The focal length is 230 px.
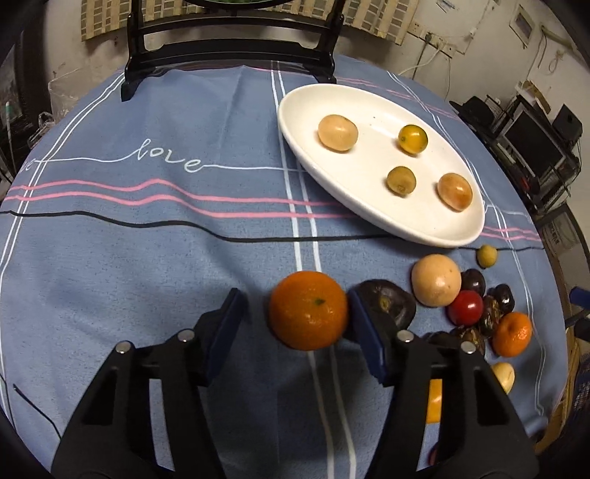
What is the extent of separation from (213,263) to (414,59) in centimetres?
129.3

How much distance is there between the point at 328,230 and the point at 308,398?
116 mm

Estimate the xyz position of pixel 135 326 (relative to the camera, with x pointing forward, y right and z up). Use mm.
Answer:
(101, -94, -55)

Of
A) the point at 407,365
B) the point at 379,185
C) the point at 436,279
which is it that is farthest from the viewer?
the point at 379,185

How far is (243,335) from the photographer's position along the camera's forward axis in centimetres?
11.8

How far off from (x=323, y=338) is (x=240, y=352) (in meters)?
0.05

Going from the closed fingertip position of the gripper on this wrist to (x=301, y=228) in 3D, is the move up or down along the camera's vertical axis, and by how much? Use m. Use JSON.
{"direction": "up", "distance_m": 0.038}

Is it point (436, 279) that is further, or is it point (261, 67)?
point (261, 67)

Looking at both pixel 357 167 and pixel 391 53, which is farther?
pixel 391 53

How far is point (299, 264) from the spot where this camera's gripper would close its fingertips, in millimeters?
26

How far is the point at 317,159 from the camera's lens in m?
0.20

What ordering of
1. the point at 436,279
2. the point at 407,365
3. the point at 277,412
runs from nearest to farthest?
1. the point at 407,365
2. the point at 277,412
3. the point at 436,279

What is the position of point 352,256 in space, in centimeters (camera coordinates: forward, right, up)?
(16.3, 4.3, -1.7)

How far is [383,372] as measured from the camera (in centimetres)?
6.5

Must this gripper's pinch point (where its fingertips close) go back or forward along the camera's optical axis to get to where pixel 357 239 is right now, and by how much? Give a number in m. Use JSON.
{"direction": "forward", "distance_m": 0.040}

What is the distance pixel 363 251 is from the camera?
0.17 meters

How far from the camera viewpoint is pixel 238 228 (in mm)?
155

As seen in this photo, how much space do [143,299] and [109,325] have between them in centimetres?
3.2

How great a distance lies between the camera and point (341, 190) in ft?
0.47

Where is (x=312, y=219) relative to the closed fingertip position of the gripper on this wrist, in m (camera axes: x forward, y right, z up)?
(0.039, 0.013, 0.045)

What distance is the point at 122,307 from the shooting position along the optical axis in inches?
4.08

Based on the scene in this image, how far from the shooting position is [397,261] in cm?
16.9

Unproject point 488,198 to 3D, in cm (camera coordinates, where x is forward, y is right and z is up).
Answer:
(25.7, 30.4, 5.5)

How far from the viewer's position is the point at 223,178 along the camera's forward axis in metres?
0.18

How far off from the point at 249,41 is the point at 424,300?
437 millimetres

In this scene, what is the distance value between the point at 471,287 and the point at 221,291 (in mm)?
200

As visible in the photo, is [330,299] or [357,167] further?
[357,167]
